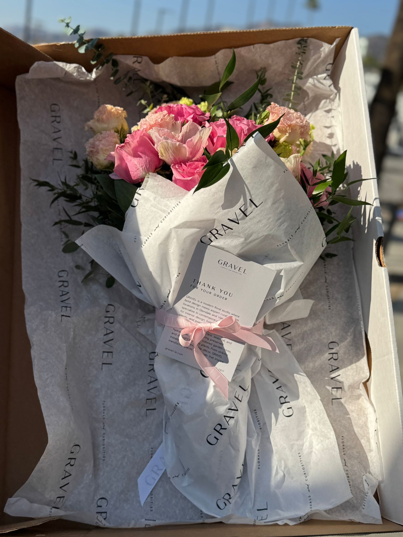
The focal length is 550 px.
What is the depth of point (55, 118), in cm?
71.7
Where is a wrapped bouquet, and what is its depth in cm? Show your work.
Position in the image: (222, 291)
Edges: (188, 58), (248, 521)
Size in the image = √((248 − 188)² + (521 − 58)²) = 467 px
Actual size ≈ 52.2 cm
Depth = focal length × actual size ÷ size in the image = 550 × 52.2 ÷ 467 = 61.5 cm
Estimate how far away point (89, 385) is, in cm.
68.3
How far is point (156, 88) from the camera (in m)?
0.754
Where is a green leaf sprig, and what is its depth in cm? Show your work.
Position in the image: (232, 137)
Edges: (215, 183), (234, 51)
Size in the image = √((234 − 215)² + (183 − 51)²) = 133 px
Actual size ≈ 13.2 cm
Depth = focal length × actual size ÷ size in the image = 550 × 13.2 ÷ 133 = 54.6 cm
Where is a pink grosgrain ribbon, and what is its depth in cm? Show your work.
Position in the image: (219, 330)
Edges: (157, 320), (277, 352)
Size in the image = √((277 − 157)² + (352 − 320)²) = 124 px
Actual size ≈ 13.6 cm
Depth = focal length × actual size ÷ size in the image = 550 × 13.6 ÷ 124 = 60.3 cm
